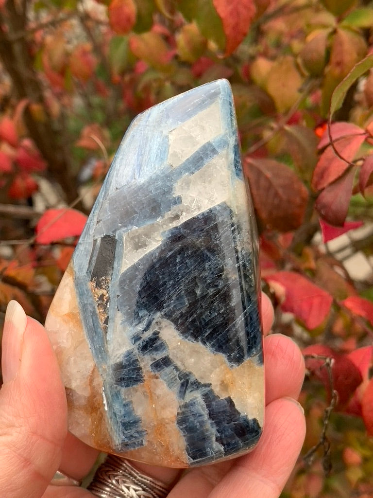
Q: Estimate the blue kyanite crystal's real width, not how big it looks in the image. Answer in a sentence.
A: The blue kyanite crystal is roughly 0.058 m across.
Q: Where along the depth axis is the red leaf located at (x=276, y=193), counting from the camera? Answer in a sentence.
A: From the lens, the red leaf located at (x=276, y=193) is about 0.216 m away.
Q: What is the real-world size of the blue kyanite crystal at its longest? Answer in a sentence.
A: The maximum extent of the blue kyanite crystal is roughly 0.108 m.
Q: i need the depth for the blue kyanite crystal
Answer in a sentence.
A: The depth of the blue kyanite crystal is 0.192 m.
